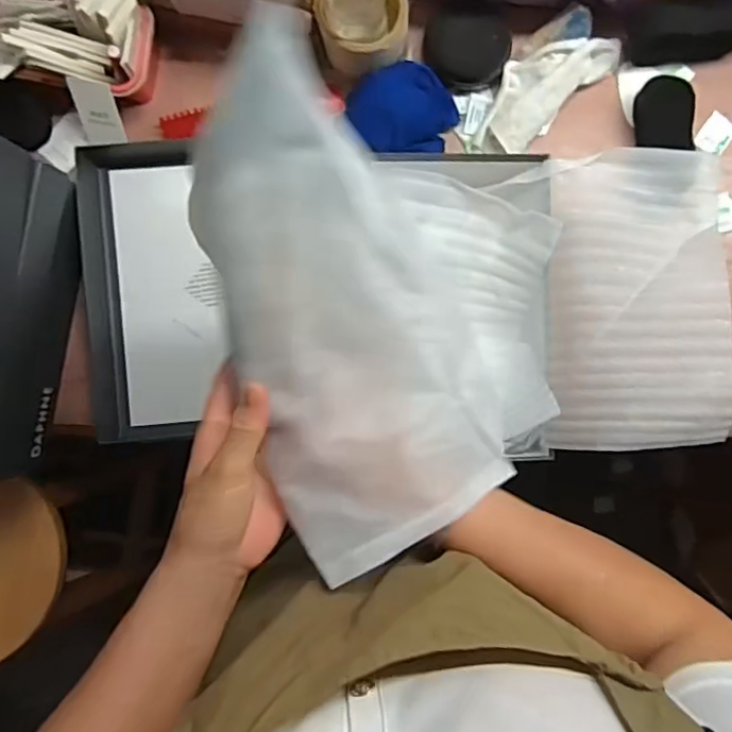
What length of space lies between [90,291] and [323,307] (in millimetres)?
390

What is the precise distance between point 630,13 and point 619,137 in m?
0.124

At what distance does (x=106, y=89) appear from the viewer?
0.643 metres

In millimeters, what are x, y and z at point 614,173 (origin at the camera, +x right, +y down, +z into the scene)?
(240, -184, 535)

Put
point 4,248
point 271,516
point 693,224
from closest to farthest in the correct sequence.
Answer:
point 271,516 → point 693,224 → point 4,248

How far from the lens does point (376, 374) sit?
371 mm

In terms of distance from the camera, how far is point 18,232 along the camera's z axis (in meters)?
0.588

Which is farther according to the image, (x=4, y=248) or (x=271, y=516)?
(x=4, y=248)

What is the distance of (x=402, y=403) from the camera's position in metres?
0.372

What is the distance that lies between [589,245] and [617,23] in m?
0.285

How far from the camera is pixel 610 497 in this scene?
127.0 cm

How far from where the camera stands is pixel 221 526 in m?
0.371

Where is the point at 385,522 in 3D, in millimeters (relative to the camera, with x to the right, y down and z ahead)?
(15, 97, 372)

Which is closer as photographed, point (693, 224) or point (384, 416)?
point (384, 416)

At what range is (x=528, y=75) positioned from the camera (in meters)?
0.618

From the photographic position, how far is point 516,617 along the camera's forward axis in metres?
0.296

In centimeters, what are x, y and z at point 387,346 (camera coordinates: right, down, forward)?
(1.6, -1.2, 36.9)

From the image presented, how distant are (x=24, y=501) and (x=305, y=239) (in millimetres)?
606

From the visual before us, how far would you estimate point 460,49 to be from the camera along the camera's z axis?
0.629 metres

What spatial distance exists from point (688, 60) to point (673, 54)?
2.0 cm

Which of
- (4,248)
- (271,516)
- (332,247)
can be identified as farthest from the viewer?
(4,248)

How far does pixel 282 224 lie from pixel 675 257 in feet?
1.224

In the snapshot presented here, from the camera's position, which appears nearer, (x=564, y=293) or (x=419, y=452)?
(x=419, y=452)
